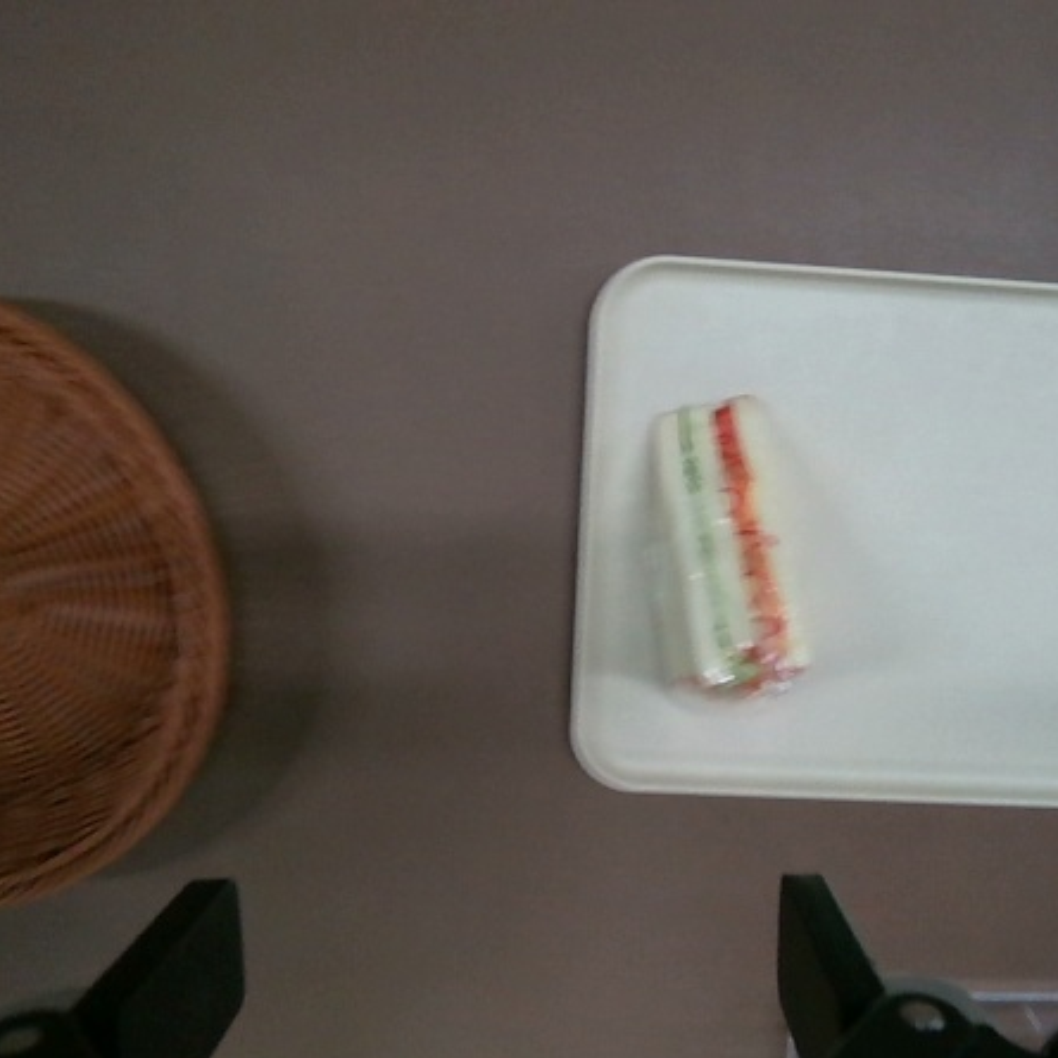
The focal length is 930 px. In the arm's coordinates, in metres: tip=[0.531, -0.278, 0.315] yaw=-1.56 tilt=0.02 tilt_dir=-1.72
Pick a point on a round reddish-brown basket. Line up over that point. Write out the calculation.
Round reddish-brown basket: pixel (46, 607)
Where the gripper would land: (593, 584)
Error right in the picture ≈ -0.266 m
Error up in the picture ≈ -0.003 m
Picture right, in the arm's axes = (cos(yaw), sin(yaw)) = (cos(-1.56), sin(-1.56)) = (0.011, -1.000)
Picture up, in the arm's axes = (-sin(yaw), cos(yaw)) = (1.000, 0.011)
Move = error right × picture right + error up × picture up = -0.266 × (0.011, -1.000) + (-0.003) × (1.000, 0.011) = (-0.006, 0.266) m
New position = tip + move = (0.531, -0.278) + (-0.006, 0.266) = (0.525, -0.012) m
Distance to move = √((-0.006)² + 0.266²) = 0.266 m
Already lined up (within 0.02 m)? 0.266 ≥ 0.02, so no
